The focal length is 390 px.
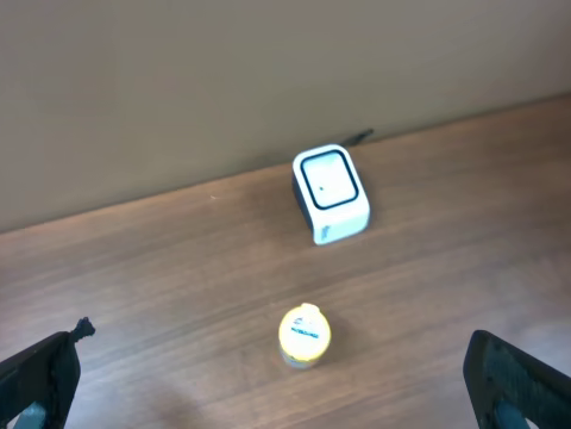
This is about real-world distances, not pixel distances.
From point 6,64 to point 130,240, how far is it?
289 millimetres

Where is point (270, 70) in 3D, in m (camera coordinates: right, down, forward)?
(-0.021, -0.196, 0.527)

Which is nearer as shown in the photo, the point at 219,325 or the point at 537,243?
the point at 219,325

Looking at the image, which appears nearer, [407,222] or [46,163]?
[46,163]

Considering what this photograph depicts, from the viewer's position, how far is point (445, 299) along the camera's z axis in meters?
0.56

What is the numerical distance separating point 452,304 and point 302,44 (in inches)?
16.25

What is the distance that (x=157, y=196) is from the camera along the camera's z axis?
0.65m

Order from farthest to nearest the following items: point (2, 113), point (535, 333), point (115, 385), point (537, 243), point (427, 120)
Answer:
point (427, 120) > point (537, 243) > point (535, 333) > point (115, 385) > point (2, 113)

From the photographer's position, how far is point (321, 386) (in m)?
0.50

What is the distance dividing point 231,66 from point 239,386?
1.361 ft

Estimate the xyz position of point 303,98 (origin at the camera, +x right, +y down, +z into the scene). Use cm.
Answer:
(2.8, -17.6, 58.8)

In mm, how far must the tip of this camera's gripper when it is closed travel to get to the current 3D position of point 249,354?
449

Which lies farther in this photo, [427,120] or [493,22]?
[427,120]

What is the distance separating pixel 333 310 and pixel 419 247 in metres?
0.17

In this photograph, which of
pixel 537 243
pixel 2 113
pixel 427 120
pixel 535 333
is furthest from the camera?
pixel 427 120

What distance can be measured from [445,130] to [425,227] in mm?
218

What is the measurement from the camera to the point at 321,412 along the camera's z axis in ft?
1.57

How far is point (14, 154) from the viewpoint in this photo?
0.50 metres

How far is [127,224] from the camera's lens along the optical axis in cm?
61.8

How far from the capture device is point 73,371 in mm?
92

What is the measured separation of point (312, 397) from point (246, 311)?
14.2 centimetres

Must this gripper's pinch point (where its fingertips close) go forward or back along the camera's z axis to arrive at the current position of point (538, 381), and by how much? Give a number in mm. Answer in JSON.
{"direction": "back", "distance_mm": 24}

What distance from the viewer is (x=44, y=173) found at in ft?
1.79

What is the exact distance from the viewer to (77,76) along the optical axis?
17.43 inches

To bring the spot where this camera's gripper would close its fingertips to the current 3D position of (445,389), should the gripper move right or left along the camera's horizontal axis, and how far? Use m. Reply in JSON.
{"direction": "right", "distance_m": 0.208}

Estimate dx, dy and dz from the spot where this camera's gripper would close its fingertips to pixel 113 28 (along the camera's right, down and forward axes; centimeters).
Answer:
(-18.3, -23.7, 31.6)

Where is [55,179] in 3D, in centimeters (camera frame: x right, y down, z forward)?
(-34.3, -5.2, 56.0)
